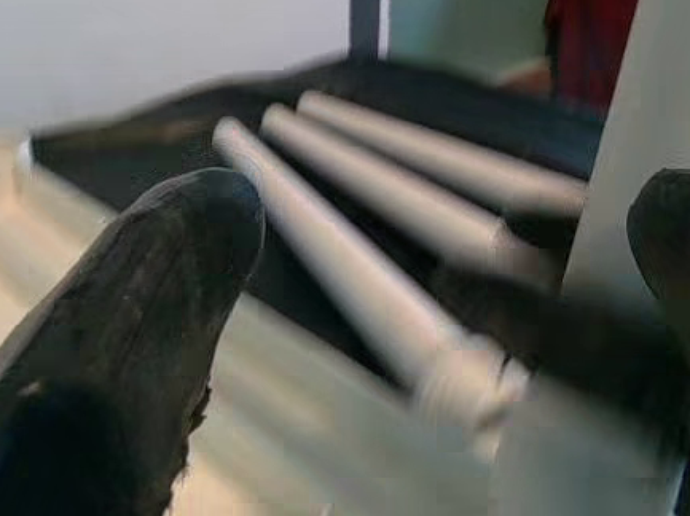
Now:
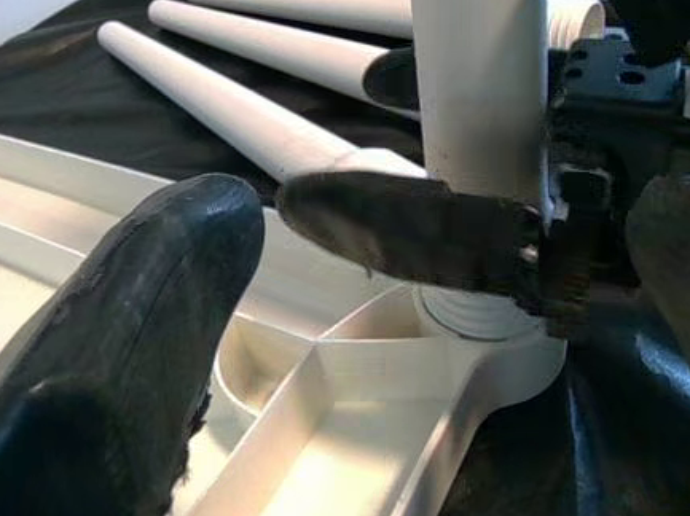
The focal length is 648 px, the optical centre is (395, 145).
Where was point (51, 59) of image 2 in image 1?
[164, 142]
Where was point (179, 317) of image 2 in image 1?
on the gripper
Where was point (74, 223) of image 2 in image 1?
hidden
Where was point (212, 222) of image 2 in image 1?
on the gripper
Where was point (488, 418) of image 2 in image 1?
out of view
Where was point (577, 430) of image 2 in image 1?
out of view
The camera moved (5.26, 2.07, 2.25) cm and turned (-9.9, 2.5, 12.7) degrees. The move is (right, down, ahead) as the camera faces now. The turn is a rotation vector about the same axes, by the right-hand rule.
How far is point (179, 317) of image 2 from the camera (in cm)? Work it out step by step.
Match in image 1: it moves with the camera, so can't triangulate
Depth by eye: about 7.2 cm
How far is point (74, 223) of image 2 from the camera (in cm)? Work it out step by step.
Match in image 1: hidden, so can't triangulate
Depth by eye: about 33.2 cm
